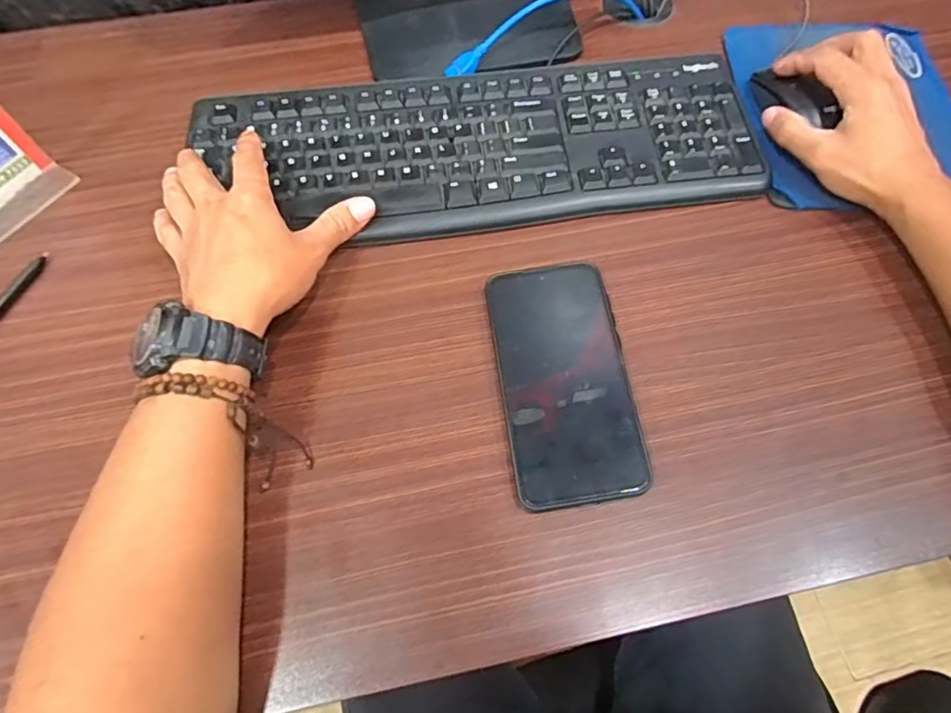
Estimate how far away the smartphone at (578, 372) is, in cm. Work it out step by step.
Edge pixels: (548, 267), (587, 504)
Physical size parallel to the image plane ≈ 15.4 cm
Size in the image = √((587 - 548)² + (504 - 267)²) = 240 px
Focal length ≈ 570 px
Distance from the camera = focal length × physical size / size in the image = 570 × 15.4 / 240 = 36.6 cm
